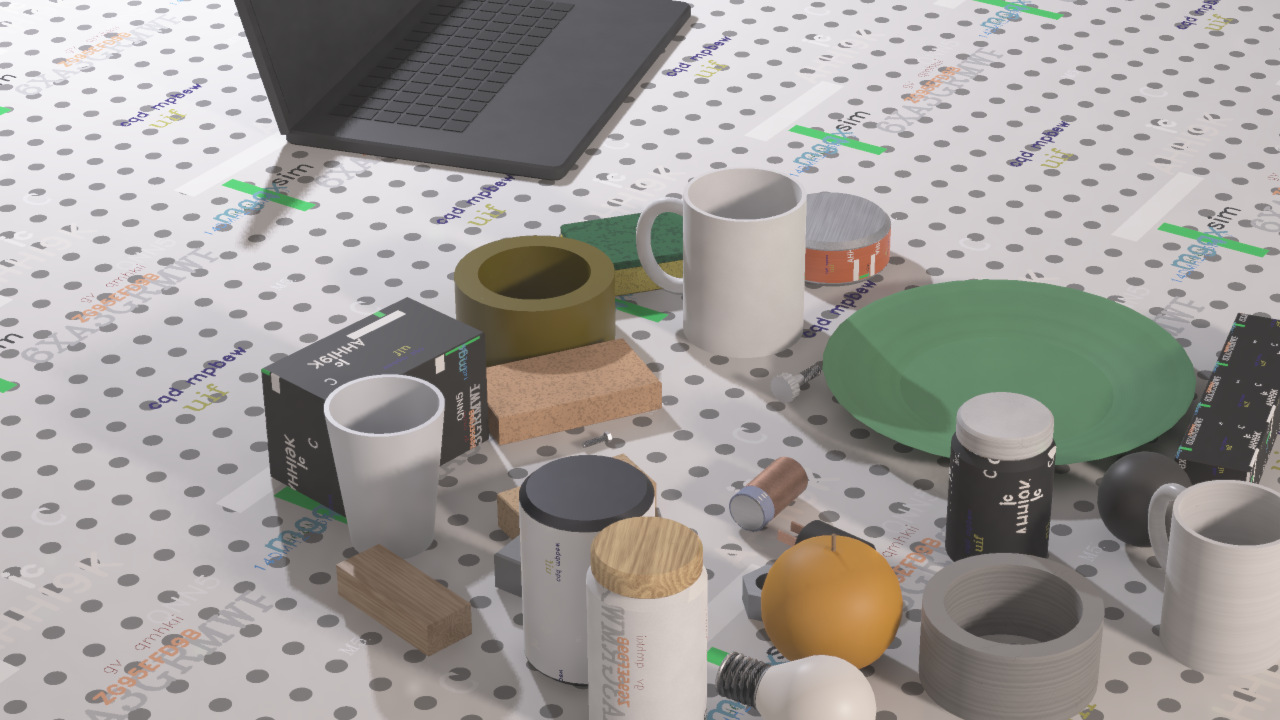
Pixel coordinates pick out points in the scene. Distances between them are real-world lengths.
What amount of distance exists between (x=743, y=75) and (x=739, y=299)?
0.46 m

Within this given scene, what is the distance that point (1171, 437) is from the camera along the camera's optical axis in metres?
1.74

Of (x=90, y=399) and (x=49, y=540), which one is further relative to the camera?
(x=90, y=399)

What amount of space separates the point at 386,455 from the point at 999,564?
0.35 meters

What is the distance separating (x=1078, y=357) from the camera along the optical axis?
181.9 cm

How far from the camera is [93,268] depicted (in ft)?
6.39

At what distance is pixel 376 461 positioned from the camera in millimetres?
1581

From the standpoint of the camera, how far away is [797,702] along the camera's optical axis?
142.8 cm

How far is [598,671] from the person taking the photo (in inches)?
56.84

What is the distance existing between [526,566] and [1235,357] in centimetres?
52.3

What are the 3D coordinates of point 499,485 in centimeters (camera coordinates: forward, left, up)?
(169.6, 8.7, -7.8)

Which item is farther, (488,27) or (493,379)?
(488,27)

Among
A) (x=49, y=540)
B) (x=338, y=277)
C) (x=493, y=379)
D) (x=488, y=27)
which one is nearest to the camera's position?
(x=49, y=540)

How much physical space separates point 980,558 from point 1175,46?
859 mm

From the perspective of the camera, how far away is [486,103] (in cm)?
215.2

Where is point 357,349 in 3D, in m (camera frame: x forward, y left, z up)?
(1.685, 0.174, 0.006)

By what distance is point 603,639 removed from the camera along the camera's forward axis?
1429mm
